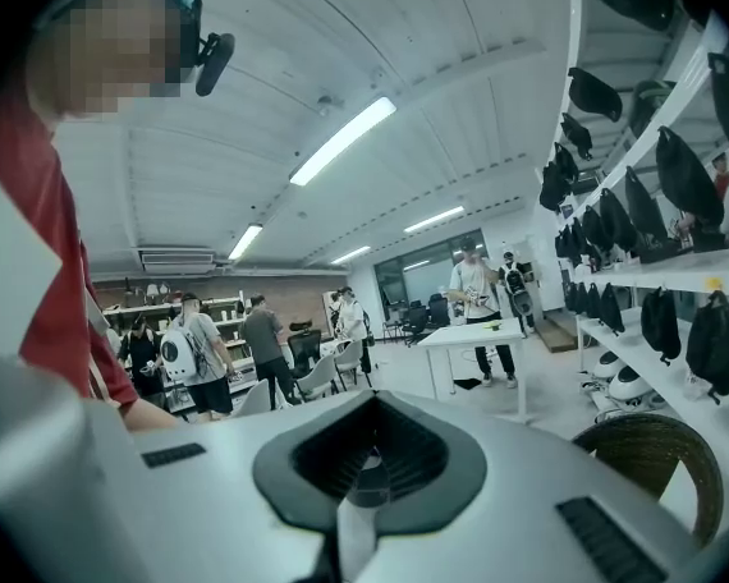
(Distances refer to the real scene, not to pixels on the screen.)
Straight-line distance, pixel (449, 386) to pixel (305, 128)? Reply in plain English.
I'd say 3.08 meters.
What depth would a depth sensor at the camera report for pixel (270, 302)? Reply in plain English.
4.41 meters or so.
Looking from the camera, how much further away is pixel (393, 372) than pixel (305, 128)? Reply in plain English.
Close to 1.47 meters.
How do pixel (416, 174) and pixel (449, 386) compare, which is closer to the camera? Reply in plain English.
Closer: pixel (449, 386)
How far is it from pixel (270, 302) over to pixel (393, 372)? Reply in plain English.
Around 3.26 meters.
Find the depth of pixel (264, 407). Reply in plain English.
Its depth is about 1.31 meters.
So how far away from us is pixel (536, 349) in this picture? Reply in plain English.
I'd estimate 2.14 meters.
